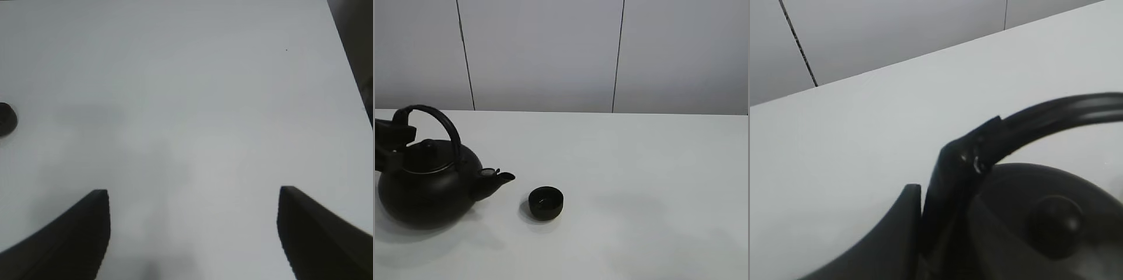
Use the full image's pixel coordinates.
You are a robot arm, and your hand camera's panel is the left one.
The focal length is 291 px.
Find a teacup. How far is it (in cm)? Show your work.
Position in the image: (6, 118)
Opposite edges: (8, 104), (8, 134)
Size in the image = 134 - 104 = 30 px
True size ≈ 3.9 cm
Depth = focal length × true size / size in the image = 291 × 3.9 / 30 = 37.8 cm
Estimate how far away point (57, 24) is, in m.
0.49
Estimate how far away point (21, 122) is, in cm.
39.5
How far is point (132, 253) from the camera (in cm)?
31.2
